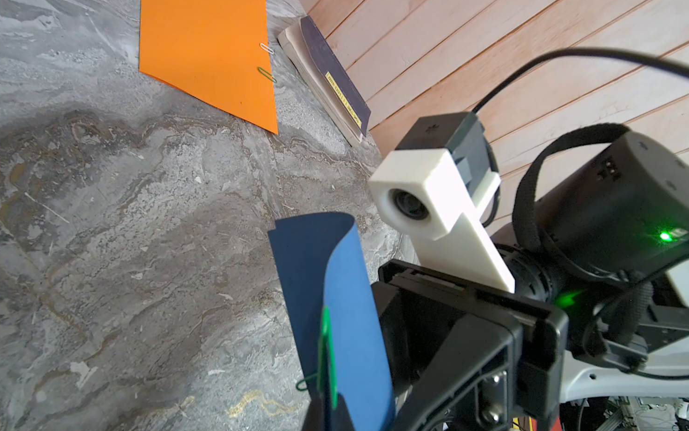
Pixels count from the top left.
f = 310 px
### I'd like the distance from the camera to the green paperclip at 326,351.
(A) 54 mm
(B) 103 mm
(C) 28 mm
B

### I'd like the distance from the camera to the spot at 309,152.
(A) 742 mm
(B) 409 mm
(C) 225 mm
B

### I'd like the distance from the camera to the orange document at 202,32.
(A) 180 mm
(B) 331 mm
B

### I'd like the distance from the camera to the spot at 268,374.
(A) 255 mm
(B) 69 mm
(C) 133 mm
A

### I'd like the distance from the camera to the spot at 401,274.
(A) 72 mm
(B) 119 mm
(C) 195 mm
C

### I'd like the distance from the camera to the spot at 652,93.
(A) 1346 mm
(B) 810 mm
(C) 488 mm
C

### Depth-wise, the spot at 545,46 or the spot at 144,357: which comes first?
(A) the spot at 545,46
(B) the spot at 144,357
B

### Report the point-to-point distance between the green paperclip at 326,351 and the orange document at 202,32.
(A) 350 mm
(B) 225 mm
A

